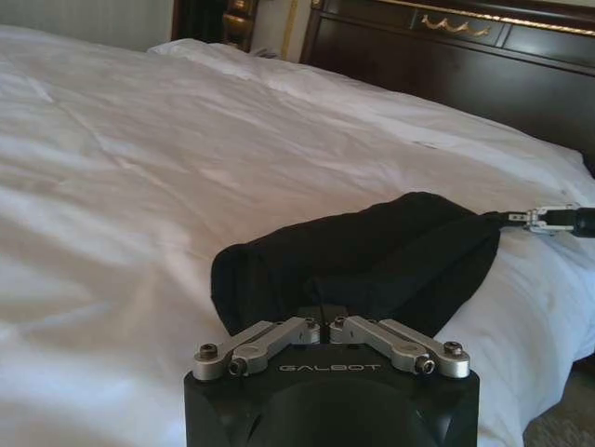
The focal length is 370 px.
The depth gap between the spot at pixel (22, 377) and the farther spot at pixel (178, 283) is 92 millimetres.
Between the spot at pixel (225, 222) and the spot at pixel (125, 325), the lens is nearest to the spot at pixel (125, 325).
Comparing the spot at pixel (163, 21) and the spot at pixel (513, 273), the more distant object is the spot at pixel (163, 21).
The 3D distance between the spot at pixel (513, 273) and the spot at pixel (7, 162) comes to 616 millimetres.
